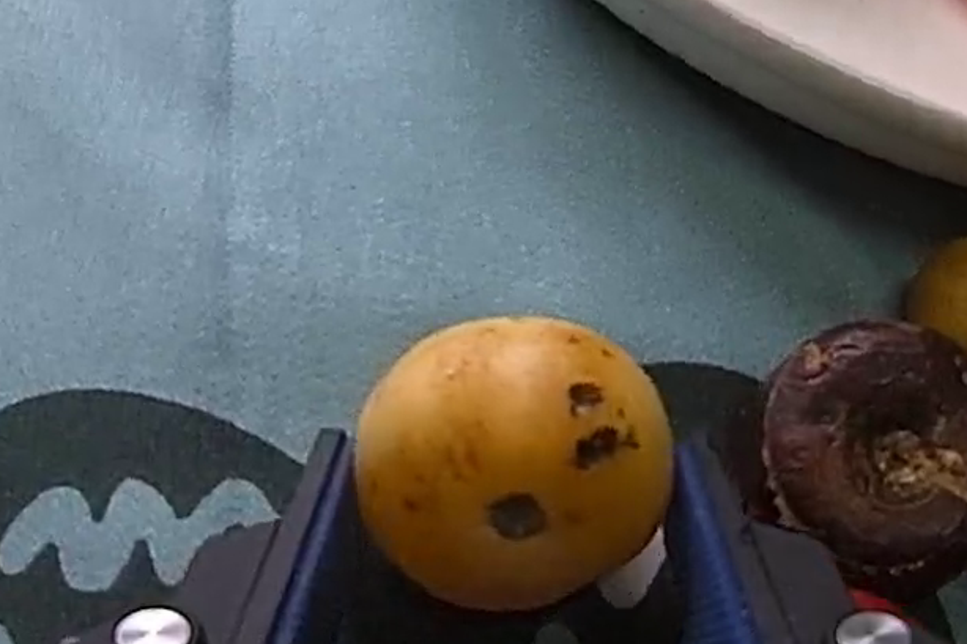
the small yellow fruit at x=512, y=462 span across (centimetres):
4
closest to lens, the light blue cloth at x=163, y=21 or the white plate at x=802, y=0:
light blue cloth
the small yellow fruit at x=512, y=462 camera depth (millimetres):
103
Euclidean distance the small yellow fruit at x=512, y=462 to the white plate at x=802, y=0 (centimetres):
15
